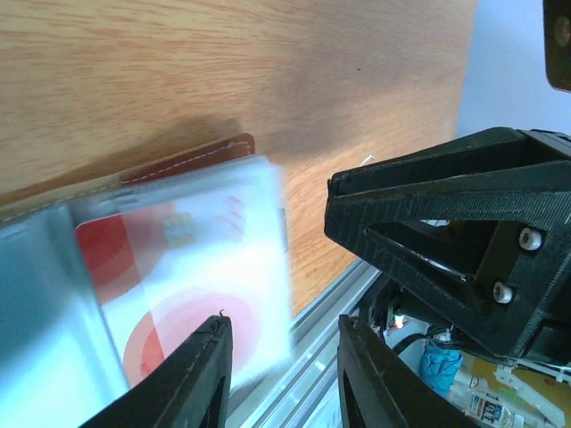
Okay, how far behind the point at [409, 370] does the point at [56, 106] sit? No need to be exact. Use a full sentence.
The depth gap between the point at [409, 370] and the farther point at [56, 106] is 26 millimeters.

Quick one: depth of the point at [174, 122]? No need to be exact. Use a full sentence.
The camera is separated from the point at [174, 122] by 121 millimeters.

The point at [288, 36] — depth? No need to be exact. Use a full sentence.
The range from the camera to the point at [288, 36] is 162 millimeters.

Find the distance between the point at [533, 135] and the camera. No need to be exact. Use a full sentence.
The range from the camera to the point at [533, 135] is 135 millimeters.

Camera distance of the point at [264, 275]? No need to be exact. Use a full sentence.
The depth of the point at [264, 275] is 135 millimeters.

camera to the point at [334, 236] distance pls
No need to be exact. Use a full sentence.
The distance between the lens and the point at [334, 236] is 132 millimeters.

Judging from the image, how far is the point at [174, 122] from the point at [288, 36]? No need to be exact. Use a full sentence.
Measured in 3D, the distance from the point at [174, 122] to the point at [288, 36] is 77 millimeters.

